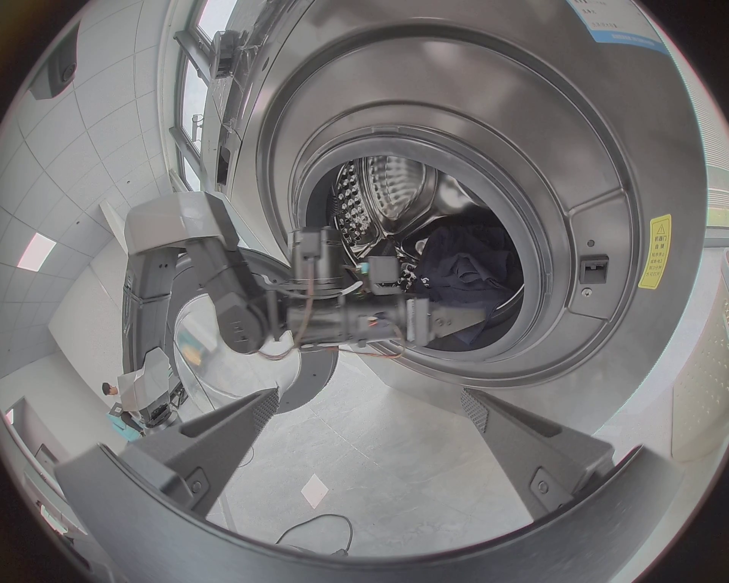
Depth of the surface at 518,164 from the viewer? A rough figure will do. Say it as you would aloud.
Eighty-six millimetres
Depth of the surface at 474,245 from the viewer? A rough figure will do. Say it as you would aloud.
Three hundred thirty millimetres
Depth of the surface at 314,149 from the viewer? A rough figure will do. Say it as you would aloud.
One hundred sixty-two millimetres
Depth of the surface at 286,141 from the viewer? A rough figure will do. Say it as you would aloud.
One hundred sixty-nine millimetres
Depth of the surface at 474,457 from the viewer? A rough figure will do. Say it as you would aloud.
Three hundred thirty-seven millimetres
